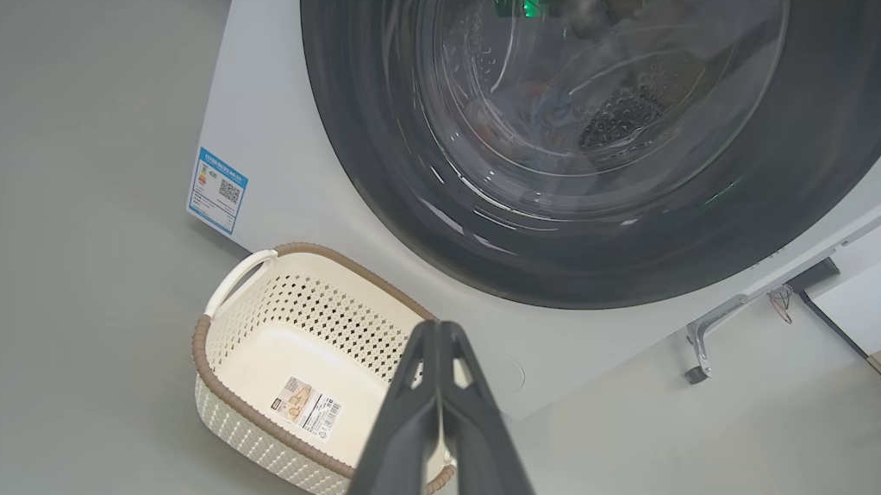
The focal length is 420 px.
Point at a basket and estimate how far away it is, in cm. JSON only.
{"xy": [301, 340], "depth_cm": 52.6}
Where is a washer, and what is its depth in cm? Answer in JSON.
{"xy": [752, 111], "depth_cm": 32.5}
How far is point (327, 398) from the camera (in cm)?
50.7
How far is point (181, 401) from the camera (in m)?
0.412
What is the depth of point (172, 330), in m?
0.434
